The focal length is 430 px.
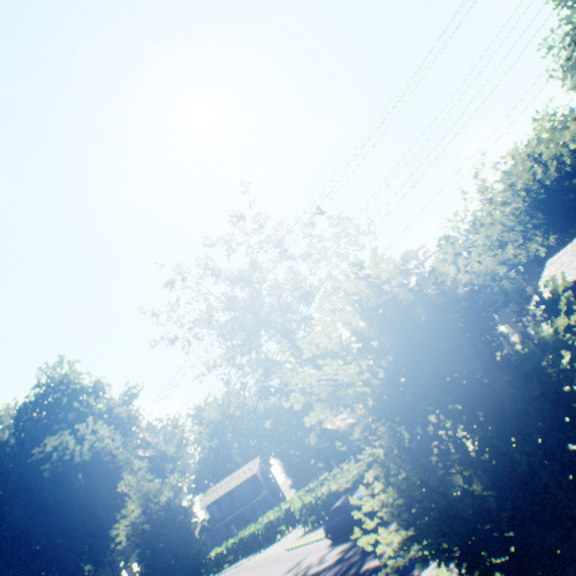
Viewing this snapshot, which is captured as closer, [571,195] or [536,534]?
[536,534]

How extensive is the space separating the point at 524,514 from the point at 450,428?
89 centimetres

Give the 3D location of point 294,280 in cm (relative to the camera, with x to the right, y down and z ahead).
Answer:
(31, -79, 3457)

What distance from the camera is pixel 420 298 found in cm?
415

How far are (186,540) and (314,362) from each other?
1899 cm

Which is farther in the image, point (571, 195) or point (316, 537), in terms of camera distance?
point (571, 195)

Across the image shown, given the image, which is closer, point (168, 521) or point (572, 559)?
point (572, 559)

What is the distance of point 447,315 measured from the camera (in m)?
4.04

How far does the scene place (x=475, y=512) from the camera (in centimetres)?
382

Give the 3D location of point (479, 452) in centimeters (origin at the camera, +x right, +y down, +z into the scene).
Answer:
(167, 143, 413)

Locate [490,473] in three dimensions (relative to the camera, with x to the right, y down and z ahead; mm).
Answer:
(1777, 1618, 4177)

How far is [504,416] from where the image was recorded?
13.8 ft

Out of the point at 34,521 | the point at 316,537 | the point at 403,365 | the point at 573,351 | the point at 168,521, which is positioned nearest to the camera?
the point at 573,351

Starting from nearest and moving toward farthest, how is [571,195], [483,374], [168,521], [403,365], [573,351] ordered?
[573,351], [483,374], [403,365], [168,521], [571,195]

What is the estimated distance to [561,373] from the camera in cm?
371

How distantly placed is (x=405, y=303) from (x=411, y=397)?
0.91 metres

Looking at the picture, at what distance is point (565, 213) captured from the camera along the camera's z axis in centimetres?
5016

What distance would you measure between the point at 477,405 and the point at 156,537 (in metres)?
19.2

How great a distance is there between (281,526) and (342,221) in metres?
52.9

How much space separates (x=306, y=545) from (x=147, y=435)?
25259 millimetres

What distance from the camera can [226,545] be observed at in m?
55.5

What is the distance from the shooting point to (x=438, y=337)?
13.5 ft

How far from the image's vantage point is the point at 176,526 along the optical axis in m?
18.7
